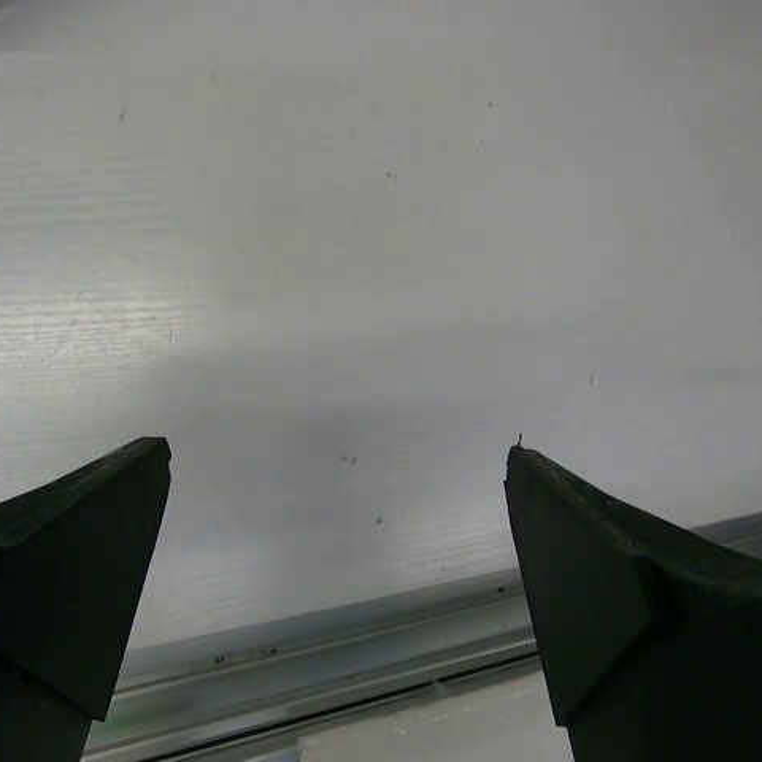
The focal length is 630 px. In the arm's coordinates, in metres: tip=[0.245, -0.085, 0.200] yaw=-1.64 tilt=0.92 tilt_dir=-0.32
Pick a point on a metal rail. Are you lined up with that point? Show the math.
Metal rail: at (407, 643)
Spot straight below the gripper: (240, 418)
Error right in the picture ≈ 0.098 m
Error up in the picture ≈ -0.135 m
Picture right, in the arm's axes = (cos(yaw), sin(yaw)) = (cos(-1.64), sin(-1.64)) = (-0.069, -0.998)
Picture up, in the arm's axes = (-sin(yaw), cos(yaw)) = (0.998, -0.069)
Move = error right · picture right + error up · picture up = 0.098 · (-0.069, -0.998) + (-0.135) · (0.998, -0.069) = (-0.141, -0.088) m
Target = tip + move = (0.245, -0.085) + (-0.141, -0.088) = (0.104, -0.173) m
Distance to move = √((-0.141)² + (-0.088)²) = 0.166 m
Lined up (within 0.02 m)? 0.166 ≥ 0.02, so no
